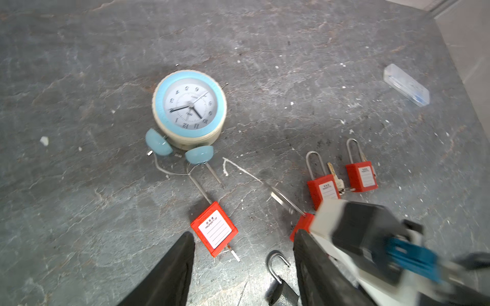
1. To guard the red padlock at pixel (322, 186) against a sideways collision with the alarm clock at pixel (189, 99), on which side of the red padlock at pixel (322, 186) should a bumper go, right or left?
left
2. So that the arms' paths don't cross, which object should the left-hand arm in the image handle, the red padlock at pixel (322, 186) or the alarm clock at pixel (189, 99)?
the alarm clock
